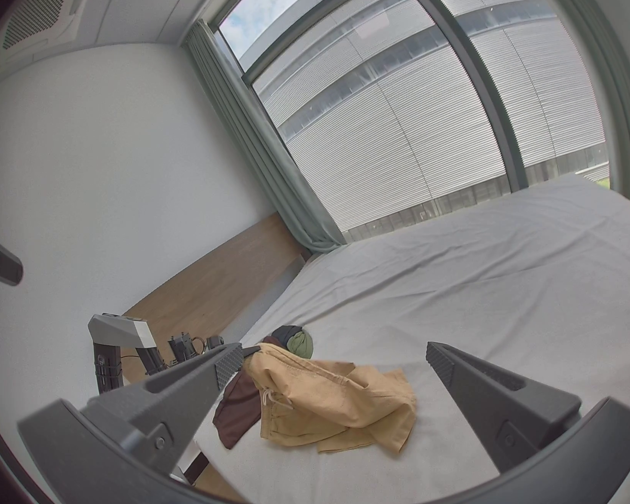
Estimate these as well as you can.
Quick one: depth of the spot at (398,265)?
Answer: 864 millimeters
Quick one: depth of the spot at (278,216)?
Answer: 1591 millimeters
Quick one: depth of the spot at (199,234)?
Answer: 1131 millimeters
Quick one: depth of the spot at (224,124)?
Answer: 1435 millimeters
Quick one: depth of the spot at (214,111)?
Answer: 1398 millimeters
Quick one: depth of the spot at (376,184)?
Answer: 1276 millimeters
